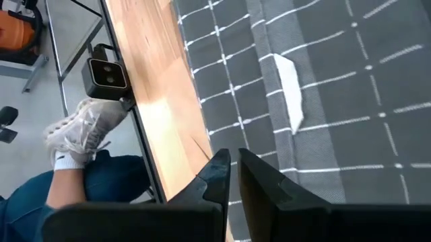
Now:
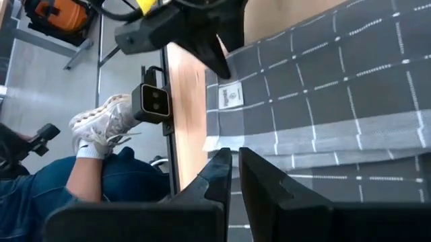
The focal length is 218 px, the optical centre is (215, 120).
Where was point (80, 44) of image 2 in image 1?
[34, 62]
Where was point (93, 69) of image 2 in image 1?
[55, 86]
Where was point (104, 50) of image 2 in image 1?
[62, 64]
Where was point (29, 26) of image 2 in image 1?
out of view
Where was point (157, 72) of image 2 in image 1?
[107, 50]
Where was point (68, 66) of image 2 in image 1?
[26, 88]
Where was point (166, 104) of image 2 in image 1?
[121, 77]
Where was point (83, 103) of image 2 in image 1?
[53, 123]
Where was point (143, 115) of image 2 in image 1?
[96, 89]
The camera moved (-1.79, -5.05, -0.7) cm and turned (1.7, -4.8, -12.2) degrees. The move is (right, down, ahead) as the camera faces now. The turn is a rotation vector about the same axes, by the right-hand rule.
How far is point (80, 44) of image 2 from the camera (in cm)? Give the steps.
Match in image 1: (34, 62)
Lens distortion: small
Without the rotation = (34, 62) rotated by (-1.7, 4.8, 12.2) degrees = (78, 40)
Shift in y = 40 - 44 = -4 px, too small to triangulate
Depth: about 267.8 cm
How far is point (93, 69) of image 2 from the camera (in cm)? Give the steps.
Match in image 1: (55, 86)
Lens distortion: small
Without the rotation = (55, 86) rotated by (-1.7, 4.8, 12.2) degrees = (92, 65)
Shift in y = 65 - 69 = -4 px, too small to triangulate
Depth: about 236.6 cm
